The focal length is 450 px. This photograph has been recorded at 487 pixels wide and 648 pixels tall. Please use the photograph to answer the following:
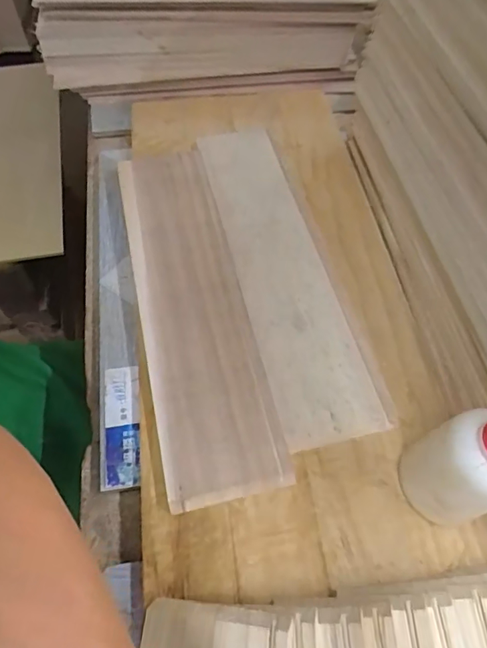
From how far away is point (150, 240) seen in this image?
45.4cm

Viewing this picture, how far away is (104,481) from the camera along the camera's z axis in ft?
1.142

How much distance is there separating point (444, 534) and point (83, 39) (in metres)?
0.624

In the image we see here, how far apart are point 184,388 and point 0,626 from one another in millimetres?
206

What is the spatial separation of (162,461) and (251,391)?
89mm

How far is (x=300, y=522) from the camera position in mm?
329

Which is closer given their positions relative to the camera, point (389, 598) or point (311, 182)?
point (389, 598)

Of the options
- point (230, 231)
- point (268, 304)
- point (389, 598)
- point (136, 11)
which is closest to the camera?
point (389, 598)

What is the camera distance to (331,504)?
33.6 cm

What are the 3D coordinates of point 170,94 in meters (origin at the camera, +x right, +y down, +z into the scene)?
(-0.097, -0.305, 0.598)

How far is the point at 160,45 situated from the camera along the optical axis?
0.554 m

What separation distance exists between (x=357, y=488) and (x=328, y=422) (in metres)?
0.053

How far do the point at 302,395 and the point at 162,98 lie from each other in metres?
0.445

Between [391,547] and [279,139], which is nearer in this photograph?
[391,547]

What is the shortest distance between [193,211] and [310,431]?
10.10 inches

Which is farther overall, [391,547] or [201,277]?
[201,277]

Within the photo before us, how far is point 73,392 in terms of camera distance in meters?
0.451

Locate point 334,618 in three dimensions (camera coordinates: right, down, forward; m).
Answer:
(0.053, 0.173, 0.265)

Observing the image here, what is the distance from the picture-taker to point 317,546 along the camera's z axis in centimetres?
32.1

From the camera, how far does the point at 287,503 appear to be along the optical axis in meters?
0.335

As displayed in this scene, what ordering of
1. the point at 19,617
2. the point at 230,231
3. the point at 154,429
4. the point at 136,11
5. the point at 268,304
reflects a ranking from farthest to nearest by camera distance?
the point at 136,11, the point at 230,231, the point at 268,304, the point at 154,429, the point at 19,617

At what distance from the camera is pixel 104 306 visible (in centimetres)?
43.6

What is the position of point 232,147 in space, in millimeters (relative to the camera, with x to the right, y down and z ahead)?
(-13, -209, 532)
